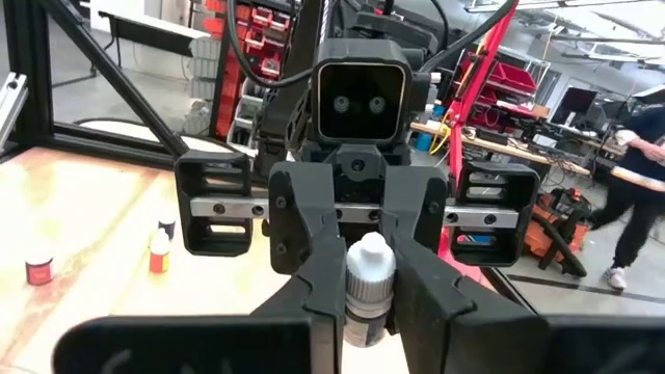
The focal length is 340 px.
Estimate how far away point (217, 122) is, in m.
2.383
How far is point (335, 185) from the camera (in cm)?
18.3
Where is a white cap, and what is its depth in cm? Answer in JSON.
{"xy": [160, 244], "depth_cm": 34.9}
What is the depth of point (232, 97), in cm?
229.0
